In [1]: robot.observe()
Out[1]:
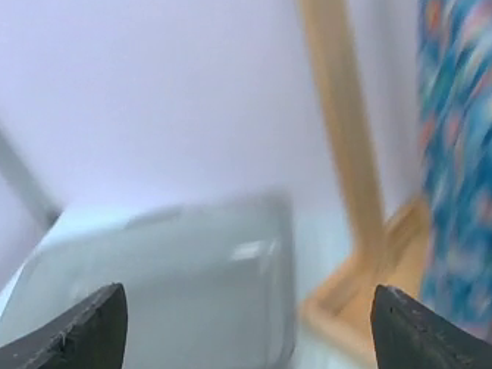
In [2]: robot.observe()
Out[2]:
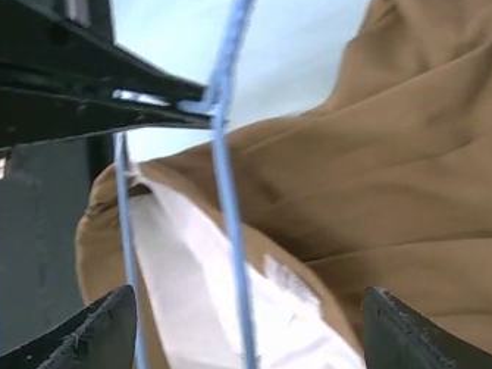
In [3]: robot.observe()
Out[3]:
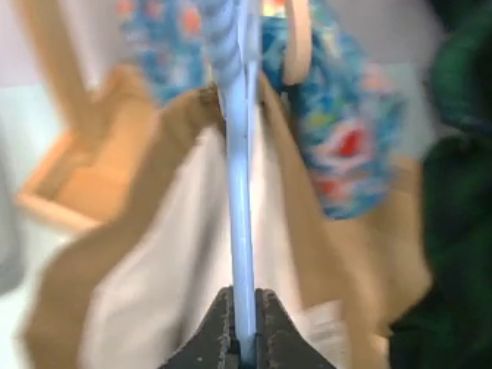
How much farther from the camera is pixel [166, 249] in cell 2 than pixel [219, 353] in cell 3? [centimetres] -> 34.1cm
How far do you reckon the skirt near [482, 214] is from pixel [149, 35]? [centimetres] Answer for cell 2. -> ~32.3cm
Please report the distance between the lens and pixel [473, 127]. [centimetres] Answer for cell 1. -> ~27.9cm
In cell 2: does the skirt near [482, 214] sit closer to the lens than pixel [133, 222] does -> Yep
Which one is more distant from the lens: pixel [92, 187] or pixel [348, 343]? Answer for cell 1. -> Pixel [92, 187]
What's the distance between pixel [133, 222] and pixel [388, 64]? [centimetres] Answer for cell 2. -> ~21.3cm
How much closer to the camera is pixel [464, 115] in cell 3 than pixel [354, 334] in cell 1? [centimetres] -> 32.4cm
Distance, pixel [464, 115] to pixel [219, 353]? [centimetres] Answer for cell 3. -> ~29.5cm
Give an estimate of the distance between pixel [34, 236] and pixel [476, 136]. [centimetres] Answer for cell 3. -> ~54.5cm
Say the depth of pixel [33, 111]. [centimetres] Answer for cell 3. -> ~79.8cm
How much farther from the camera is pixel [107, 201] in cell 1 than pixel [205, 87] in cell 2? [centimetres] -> 82.4cm
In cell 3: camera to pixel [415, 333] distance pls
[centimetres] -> ~55.4cm
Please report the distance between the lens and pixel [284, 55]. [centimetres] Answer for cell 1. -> ~71.5cm
